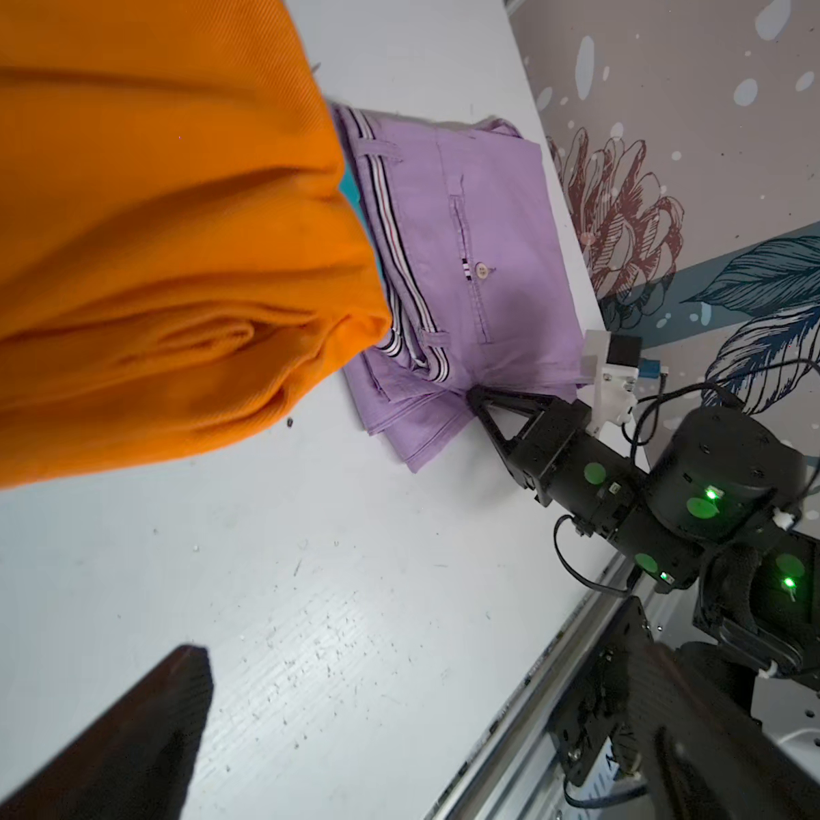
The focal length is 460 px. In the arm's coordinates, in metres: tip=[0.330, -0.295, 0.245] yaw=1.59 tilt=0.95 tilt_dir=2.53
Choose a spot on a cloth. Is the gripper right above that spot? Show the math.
Cloth: pixel (77, 277)
Going straight down, the gripper lands at: (175, 575)
Error right in the image ~ -0.068 m
Error up in the image ~ 0.102 m
Image right, in the arm's axes = (cos(yaw), sin(yaw)) = (cos(1.59), sin(1.59)) = (-0.019, 1.000)
Image up, in the arm's axes = (-sin(yaw), cos(yaw)) = (-1.000, -0.019)
Move = error right * image right + error up * image up = -0.068 * (-0.019, 1.000) + 0.102 * (-1.000, -0.019) = (-0.101, -0.070) m
New position = tip + move = (0.330, -0.295) + (-0.101, -0.070) = (0.229, -0.365) m
Distance to move = sqrt((-0.101)**2 + (-0.070)**2) = 0.123 m
Lined up (within 0.02 m)? 0.123 >= 0.02, so no
